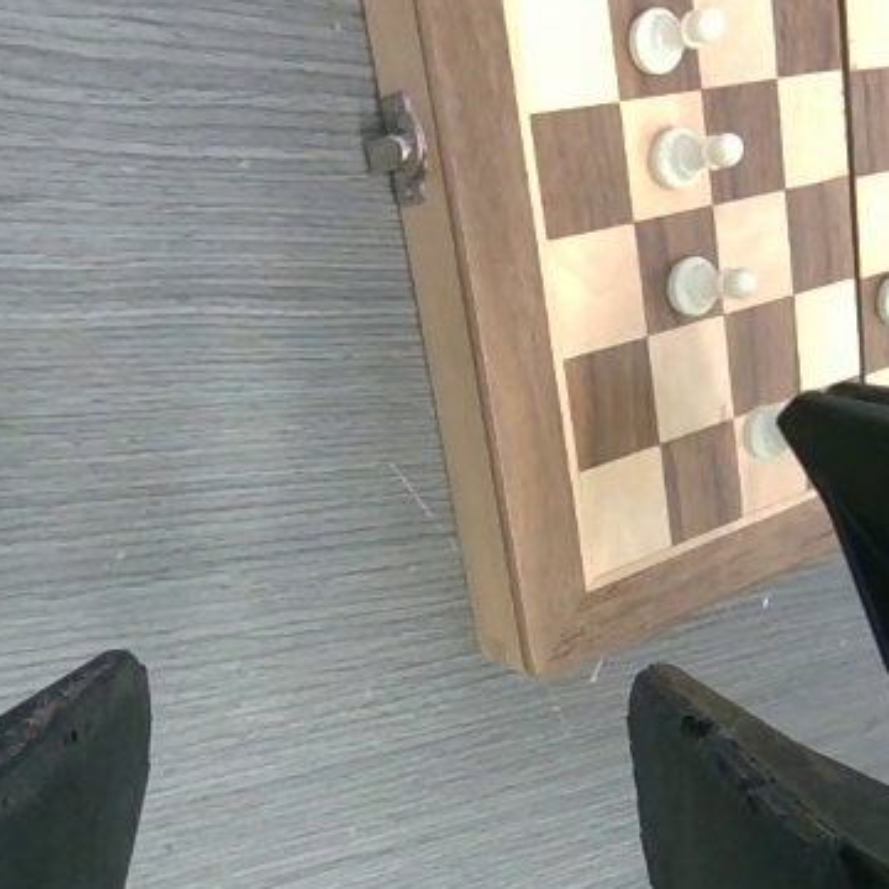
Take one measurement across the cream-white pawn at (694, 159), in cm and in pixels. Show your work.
Real size ≈ 2.4 cm
Edges: (650, 159), (742, 159)
Apparent size = 742 − 650 = 92 px
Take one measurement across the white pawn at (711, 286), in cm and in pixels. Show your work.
Real size ≈ 2.5 cm
Edges: (667, 286), (756, 286)
Apparent size = 756 − 667 = 89 px
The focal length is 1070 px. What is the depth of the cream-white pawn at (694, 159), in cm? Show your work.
Distance from the camera = focal length × real size ÷ apparent size = 1070 × 2.4 ÷ 92 = 27.9 cm
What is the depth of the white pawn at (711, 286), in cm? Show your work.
Distance from the camera = focal length × real size ÷ apparent size = 1070 × 2.5 ÷ 89 = 30.1 cm
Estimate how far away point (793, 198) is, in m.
0.313
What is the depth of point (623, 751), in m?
0.350
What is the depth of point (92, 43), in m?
0.231
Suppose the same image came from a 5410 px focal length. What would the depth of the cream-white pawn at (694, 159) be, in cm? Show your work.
Distance from the camera = focal length × real size ÷ apparent size = 5410 × 2.4 ÷ 92 = 141.1 cm
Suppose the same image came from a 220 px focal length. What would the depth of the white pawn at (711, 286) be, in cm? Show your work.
Distance from the camera = focal length × real size ÷ apparent size = 220 × 2.5 ÷ 89 = 6.2 cm
